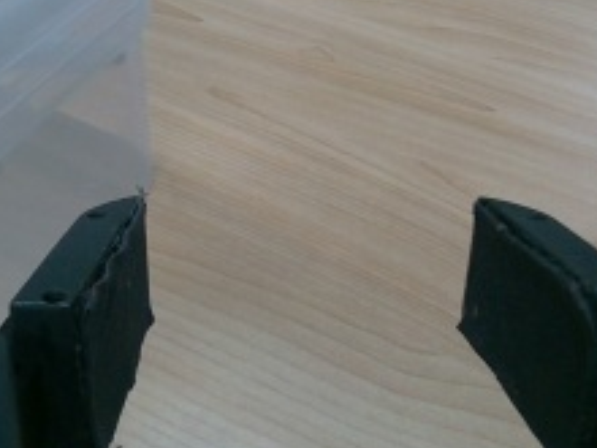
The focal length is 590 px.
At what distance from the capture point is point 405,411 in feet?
0.717

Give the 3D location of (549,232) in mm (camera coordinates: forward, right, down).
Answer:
(91, 37, 1)

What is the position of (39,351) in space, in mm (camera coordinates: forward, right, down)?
(69, -31, 15)

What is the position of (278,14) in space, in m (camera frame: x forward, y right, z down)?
(0.360, -0.013, -0.129)

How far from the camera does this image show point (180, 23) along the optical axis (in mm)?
346

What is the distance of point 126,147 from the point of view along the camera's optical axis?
23.5cm

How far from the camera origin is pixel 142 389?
0.695 feet

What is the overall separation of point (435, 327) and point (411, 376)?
0.024 metres

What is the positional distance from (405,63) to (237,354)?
0.668 ft

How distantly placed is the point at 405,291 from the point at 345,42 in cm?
17.0

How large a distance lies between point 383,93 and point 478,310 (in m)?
0.238

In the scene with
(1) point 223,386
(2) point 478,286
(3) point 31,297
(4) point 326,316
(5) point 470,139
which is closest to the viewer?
(3) point 31,297

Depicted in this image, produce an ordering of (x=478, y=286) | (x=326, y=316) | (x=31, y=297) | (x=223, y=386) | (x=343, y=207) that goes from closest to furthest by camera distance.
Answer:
(x=31, y=297), (x=478, y=286), (x=223, y=386), (x=326, y=316), (x=343, y=207)

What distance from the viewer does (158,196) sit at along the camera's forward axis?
0.265m

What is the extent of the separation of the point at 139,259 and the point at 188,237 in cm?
15.8

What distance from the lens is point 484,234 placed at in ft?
0.323

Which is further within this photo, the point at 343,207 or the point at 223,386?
the point at 343,207

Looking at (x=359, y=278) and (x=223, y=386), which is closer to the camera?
(x=223, y=386)

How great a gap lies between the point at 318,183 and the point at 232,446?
0.127 meters

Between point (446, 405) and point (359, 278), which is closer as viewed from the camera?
point (446, 405)

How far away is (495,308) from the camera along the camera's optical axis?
9.6 cm

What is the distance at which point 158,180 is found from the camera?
0.888 ft

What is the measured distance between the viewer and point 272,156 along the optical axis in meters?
0.288
